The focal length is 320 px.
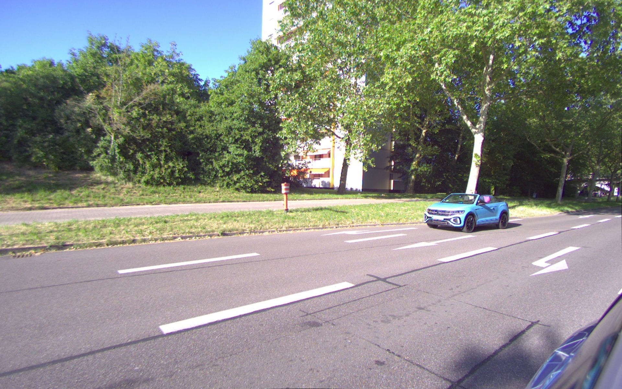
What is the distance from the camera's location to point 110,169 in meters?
17.1

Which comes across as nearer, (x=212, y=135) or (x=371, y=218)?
(x=371, y=218)

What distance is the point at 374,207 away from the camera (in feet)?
55.4

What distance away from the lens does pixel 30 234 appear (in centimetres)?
808

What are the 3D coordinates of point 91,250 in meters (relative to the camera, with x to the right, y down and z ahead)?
(-5.08, 1.36, 7.60)

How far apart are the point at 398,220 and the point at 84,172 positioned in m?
16.3

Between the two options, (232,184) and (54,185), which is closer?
(54,185)

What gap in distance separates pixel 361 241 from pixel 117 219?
25.4 feet

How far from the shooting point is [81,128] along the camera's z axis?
17.6 metres

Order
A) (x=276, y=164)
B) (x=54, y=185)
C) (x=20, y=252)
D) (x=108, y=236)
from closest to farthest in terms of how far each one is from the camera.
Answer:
(x=20, y=252) → (x=108, y=236) → (x=54, y=185) → (x=276, y=164)

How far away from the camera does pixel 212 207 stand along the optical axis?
48.4ft

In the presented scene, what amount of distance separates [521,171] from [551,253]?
44725mm

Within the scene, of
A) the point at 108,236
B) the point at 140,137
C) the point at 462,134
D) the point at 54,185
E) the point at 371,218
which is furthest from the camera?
the point at 462,134

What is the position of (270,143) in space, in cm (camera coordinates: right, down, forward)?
(-245, -307, 2174)

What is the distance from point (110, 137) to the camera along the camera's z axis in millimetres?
17423

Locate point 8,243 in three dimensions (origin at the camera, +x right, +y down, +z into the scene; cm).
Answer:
(-678, 116, 731)

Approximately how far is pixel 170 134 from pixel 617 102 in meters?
33.7

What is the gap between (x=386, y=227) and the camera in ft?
41.8

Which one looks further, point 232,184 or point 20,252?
point 232,184

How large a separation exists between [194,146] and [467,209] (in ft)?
50.5

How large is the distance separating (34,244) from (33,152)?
38.9 ft

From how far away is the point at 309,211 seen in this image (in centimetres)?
1451

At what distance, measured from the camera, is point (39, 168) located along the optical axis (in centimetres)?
1648
